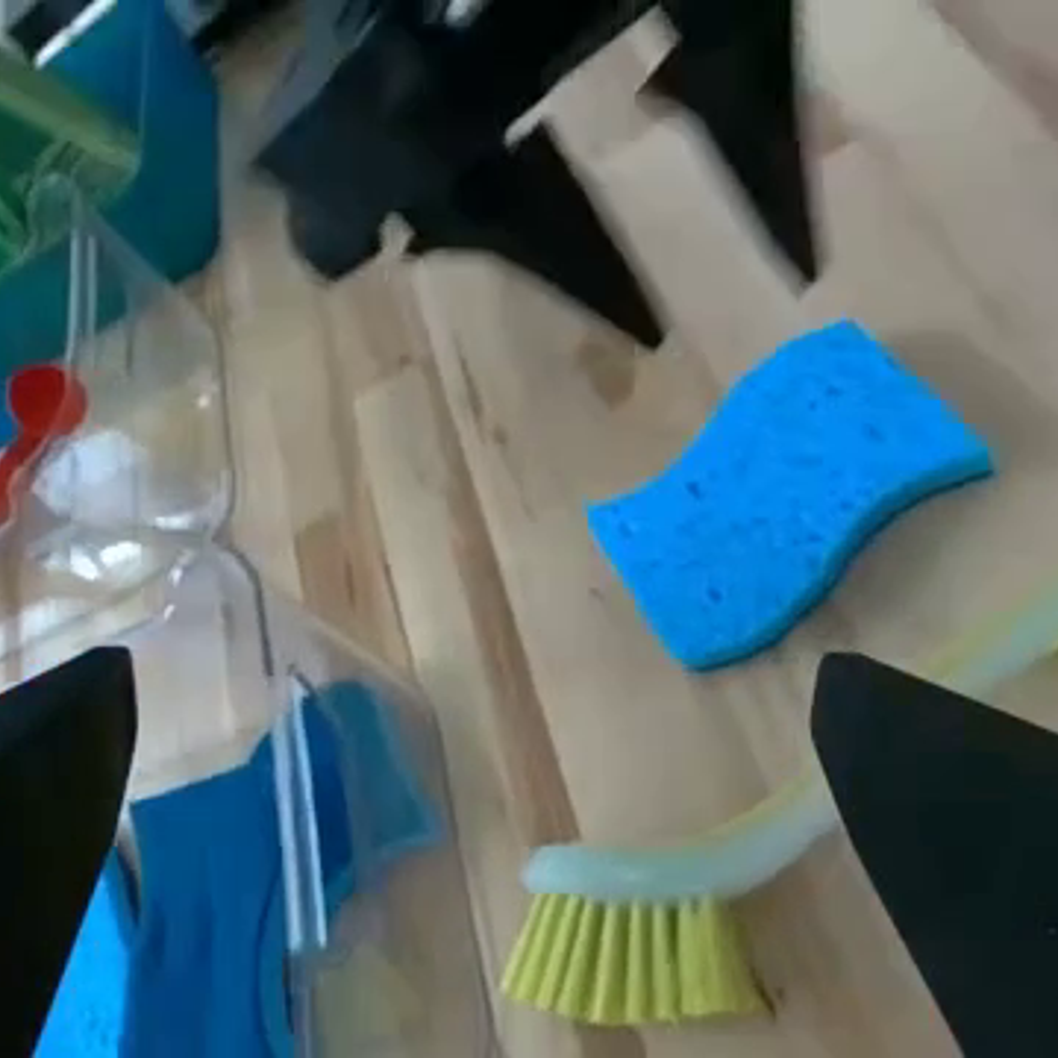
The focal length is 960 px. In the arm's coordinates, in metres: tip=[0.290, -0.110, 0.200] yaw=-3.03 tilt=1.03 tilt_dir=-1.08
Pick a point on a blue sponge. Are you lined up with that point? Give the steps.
Blue sponge: at (833, 442)
Spot straight below the gripper: (831, 951)
Gap right in the picture ≈ 0.036 m
Gap up in the picture ≈ 0.135 m
Picture right, in the arm's axes = (cos(yaw), sin(yaw)) = (cos(-3.03), sin(-3.03)) = (-0.994, -0.111)
Picture up, in the arm's axes = (-sin(yaw), cos(yaw)) = (0.111, -0.994)
Move = gap right × picture right + gap up × picture up = 0.036 × (-0.994, -0.111) + 0.135 × (0.111, -0.994) = (-0.021, -0.138) m
Goal = tip + move = (0.290, -0.110) + (-0.021, -0.138) = (0.269, -0.248) m
Length of the move = √((-0.021)² + (-0.138)²) = 0.140 m
Lined up (within 0.02 m)? 0.140 ≥ 0.02, so no
